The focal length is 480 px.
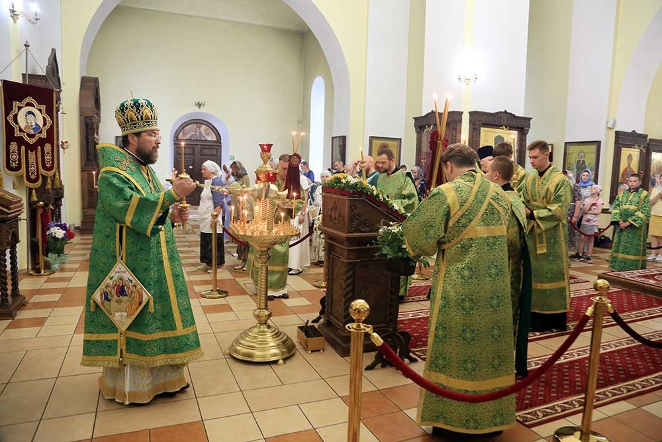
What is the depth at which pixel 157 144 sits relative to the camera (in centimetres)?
338

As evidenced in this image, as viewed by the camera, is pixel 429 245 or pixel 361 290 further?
pixel 361 290

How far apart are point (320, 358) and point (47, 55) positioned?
8.88m

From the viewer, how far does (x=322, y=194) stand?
4922 millimetres

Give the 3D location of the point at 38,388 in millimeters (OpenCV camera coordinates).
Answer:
(-2177, 1247, 3553)

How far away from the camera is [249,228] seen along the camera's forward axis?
403 centimetres

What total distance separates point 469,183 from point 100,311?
255 cm

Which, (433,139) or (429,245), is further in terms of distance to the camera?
(433,139)

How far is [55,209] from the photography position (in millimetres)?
8266

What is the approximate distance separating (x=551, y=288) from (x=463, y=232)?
2.89 m

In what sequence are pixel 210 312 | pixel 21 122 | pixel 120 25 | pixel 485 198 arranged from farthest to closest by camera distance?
pixel 120 25
pixel 21 122
pixel 210 312
pixel 485 198

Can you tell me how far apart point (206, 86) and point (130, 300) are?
16343mm

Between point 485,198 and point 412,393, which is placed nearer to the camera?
point 485,198

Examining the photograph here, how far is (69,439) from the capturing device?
2898mm

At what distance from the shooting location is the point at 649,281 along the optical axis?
364 cm

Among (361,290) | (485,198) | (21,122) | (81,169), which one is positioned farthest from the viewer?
(81,169)

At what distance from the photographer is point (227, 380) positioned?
379cm

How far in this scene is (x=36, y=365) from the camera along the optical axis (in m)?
3.95

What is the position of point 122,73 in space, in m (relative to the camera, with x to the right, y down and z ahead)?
(-7.39, -5.21, 16.92)

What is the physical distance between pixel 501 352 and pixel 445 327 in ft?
1.24

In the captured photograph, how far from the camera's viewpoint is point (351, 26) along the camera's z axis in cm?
1305

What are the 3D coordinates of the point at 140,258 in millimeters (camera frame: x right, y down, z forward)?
(-1282, 254, 3213)

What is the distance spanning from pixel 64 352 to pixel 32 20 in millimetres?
6346
